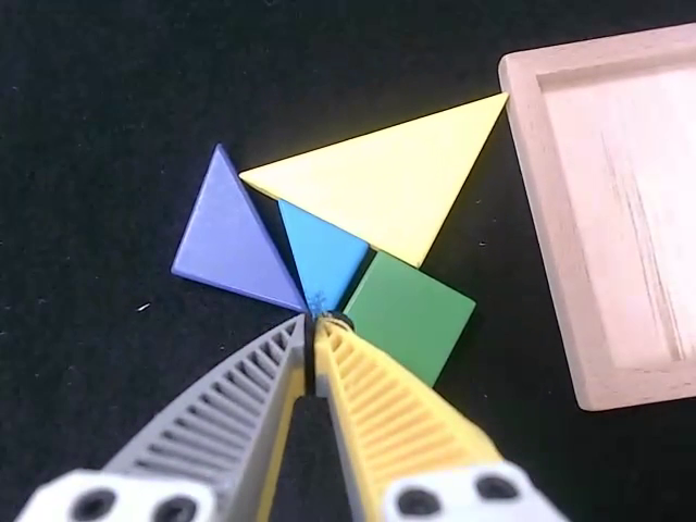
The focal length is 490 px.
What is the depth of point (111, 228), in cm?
18.1
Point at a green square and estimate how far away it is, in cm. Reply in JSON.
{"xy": [412, 314], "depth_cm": 15.5}
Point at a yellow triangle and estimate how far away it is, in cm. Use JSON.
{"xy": [387, 186], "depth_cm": 16.4}
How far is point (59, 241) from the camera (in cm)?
18.1
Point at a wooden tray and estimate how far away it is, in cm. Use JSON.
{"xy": [543, 218], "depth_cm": 16.2}
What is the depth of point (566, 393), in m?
0.156
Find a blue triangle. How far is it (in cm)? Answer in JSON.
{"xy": [234, 240], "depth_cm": 16.2}
